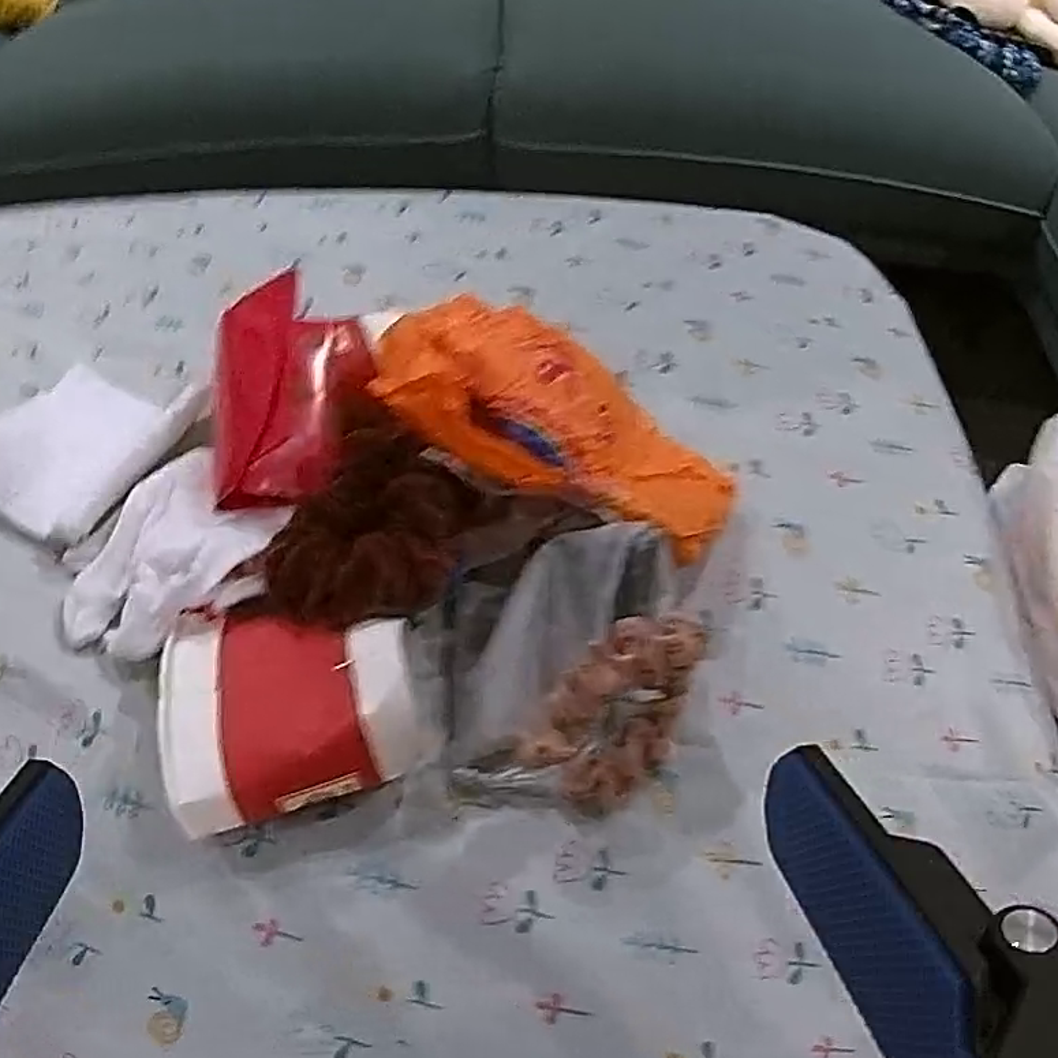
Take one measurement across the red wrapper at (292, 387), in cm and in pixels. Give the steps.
Actual size ≈ 9.5 cm
Endpoints: (288, 506), (297, 270)
Size in pixels = √((297 - 288)² + (506 - 270)²) = 236 px
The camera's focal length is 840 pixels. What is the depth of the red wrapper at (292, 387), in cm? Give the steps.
Distance from the camera = focal length · actual size / size in pixels = 840 · 9.5 / 236 = 33.8 cm
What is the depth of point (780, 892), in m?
0.250
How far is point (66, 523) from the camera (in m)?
0.341
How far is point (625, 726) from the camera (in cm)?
28.0
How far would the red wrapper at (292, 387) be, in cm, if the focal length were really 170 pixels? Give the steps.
Distance from the camera = focal length · actual size / size in pixels = 170 · 9.5 / 236 = 6.8 cm
